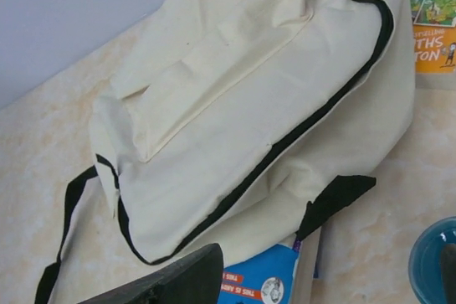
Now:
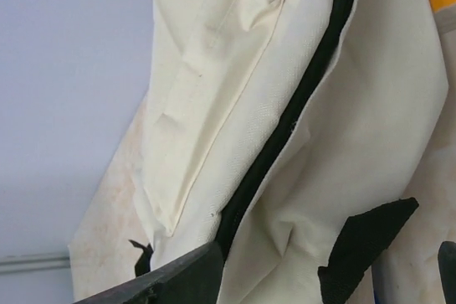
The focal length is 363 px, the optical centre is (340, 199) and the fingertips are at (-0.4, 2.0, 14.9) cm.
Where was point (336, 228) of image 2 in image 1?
[326, 180]
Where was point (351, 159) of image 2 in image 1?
[344, 142]
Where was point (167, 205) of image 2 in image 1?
[155, 135]
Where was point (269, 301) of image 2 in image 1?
[254, 221]
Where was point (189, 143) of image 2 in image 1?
[197, 91]
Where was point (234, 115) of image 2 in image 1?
[245, 84]
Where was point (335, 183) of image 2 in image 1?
[330, 154]
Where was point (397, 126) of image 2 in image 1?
[377, 133]
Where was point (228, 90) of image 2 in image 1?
[245, 62]
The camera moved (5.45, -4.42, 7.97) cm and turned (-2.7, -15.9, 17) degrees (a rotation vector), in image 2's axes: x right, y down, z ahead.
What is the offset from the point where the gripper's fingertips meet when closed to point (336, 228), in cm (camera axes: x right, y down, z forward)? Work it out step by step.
Same point in image 1: (326, 180)
Lens distortion: small
With the camera's turn undone = (326, 180) rotated by (2.7, 15.9, -17) degrees = (419, 152)
Parallax in x = 419 - 336 = 83 px
Pixels from centre = 419 - 340 = 79 px
Depth = (focal length · move right - pixels from centre · move ahead) / parallax = (363 · 5.45 - 79 · 7.97) / 83 = (1978.35 - 629.63) / 83 = 1348.72 / 83 = 16.2 cm
Right of the camera = (x - centre x) · depth / focal length = (336 - 340) · 16.2 / 363 = -0.2 cm
Down from the camera = (y - centre y) · depth / focal length = (228 - 199) · 16.2 / 363 = 1.3 cm
From the fingertips = (right, down, depth) - fingertips = (-0.2, 1.3, 16.2) - (-0.4, 2.0, 14.9) = (0.2, -0.7, 1.3) cm
If I closed now, would that point be between the fingertips? maybe
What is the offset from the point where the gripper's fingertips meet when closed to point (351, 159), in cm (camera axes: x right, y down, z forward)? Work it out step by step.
Same point in image 1: (344, 142)
Lens distortion: small
With the camera's turn undone = (344, 142) rotated by (2.7, 15.9, -17) degrees = (426, 108)
Parallax in x = 426 - 351 = 75 px
Pixels from centre = 426 - 340 = 86 px
Depth = (focal length · move right - pixels from centre · move ahead) / parallax = (363 · 5.45 - 86 · 7.97) / 75 = (1978.35 - 685.42) / 75 = 1292.93 / 75 = 17.2 cm
Right of the camera = (x - centre x) · depth / focal length = (351 - 340) · 17.2 / 363 = 0.5 cm
Down from the camera = (y - centre y) · depth / focal length = (159 - 199) · 17.2 / 363 = -1.9 cm
From the fingertips = (right, down, depth) - fingertips = (0.5, -1.9, 17.2) - (-0.4, 2.0, 14.9) = (0.9, -3.9, 2.3) cm
If I closed now, would that point be between the fingertips? no
